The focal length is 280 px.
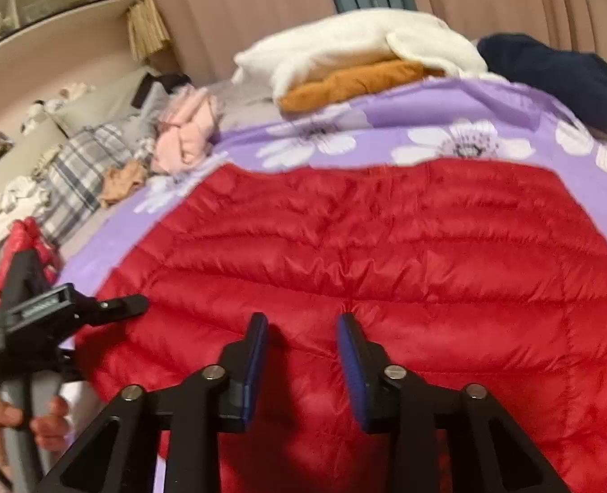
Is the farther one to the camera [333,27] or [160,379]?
[333,27]

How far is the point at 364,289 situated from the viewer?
0.129 m

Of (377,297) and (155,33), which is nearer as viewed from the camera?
(377,297)

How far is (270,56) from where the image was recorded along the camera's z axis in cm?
41.6

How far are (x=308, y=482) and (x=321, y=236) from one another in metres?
0.129

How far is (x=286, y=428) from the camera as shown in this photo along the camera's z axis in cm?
9.8

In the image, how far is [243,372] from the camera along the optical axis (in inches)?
3.11

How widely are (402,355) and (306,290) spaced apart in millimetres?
60

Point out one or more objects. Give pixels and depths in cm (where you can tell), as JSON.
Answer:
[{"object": "red quilted puffer jacket", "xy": [392, 265], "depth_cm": 12.7}, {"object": "dark navy garment", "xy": [562, 72]}, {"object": "plaid pillow", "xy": [78, 175], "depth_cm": 58.7}, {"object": "purple floral bedspread", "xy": [414, 99], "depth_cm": 34.1}]

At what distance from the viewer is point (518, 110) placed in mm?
268

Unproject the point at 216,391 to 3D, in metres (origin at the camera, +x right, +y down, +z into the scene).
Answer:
(-0.025, 0.042, 0.070)

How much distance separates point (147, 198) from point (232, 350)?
51.6cm

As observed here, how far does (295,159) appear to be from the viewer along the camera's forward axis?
0.395m

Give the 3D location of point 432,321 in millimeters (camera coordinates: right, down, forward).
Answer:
(55, 32, 107)

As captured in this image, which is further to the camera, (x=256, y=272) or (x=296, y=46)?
(x=296, y=46)

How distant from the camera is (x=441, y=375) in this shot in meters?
0.095

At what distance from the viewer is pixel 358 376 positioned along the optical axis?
0.078m

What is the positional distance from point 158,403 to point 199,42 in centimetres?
126.9
